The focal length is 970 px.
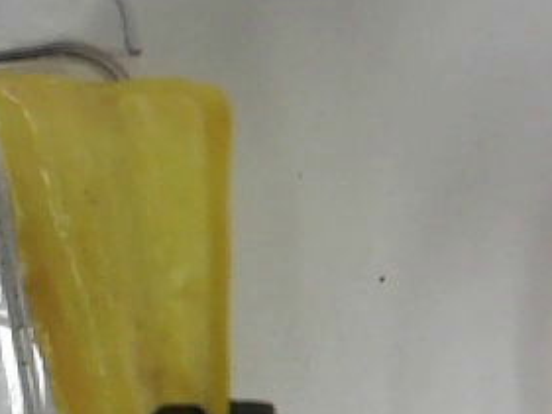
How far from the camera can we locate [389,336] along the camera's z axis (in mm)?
191

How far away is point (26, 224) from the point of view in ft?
0.560

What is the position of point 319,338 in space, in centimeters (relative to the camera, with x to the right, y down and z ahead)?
(0.8, 2.6, 18.8)

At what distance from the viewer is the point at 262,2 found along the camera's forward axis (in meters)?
0.173

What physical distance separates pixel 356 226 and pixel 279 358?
0.030 meters

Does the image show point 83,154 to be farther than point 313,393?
No

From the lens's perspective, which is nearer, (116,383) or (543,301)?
(116,383)

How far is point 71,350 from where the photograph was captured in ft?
0.573

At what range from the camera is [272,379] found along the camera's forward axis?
0.619 feet

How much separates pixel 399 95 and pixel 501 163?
0.079ft

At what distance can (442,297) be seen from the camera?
19.0cm

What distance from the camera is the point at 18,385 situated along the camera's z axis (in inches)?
7.09

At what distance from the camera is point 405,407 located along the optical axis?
7.65 inches

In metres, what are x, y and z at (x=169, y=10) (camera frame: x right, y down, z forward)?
(-0.019, -0.035, 0.171)

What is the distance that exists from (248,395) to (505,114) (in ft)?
0.237

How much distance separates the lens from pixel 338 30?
0.578 ft

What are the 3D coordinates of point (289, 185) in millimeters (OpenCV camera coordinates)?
(3, -4, 181)

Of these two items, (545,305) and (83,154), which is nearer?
(83,154)

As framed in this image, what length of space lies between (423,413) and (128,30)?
9.4 centimetres

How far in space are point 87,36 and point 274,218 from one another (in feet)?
0.157

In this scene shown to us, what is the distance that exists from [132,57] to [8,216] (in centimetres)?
3.7
